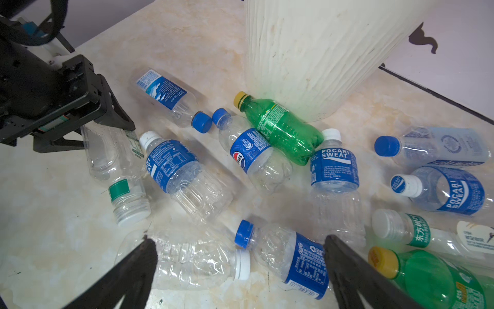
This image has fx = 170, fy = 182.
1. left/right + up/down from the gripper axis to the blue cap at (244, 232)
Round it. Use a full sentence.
In gripper coordinates, pointing the fingers straight at the blue cap at (244, 232) calls for a shift of 1 centimetre to the right and 11 centimetres down.
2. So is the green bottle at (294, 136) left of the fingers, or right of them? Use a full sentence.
The green bottle at (294, 136) is positioned to the gripper's right.
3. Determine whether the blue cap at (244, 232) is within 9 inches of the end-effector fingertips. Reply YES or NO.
YES
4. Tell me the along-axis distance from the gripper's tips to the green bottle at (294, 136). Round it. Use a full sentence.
The approach depth from the fingertips to the green bottle at (294, 136) is about 18 centimetres.
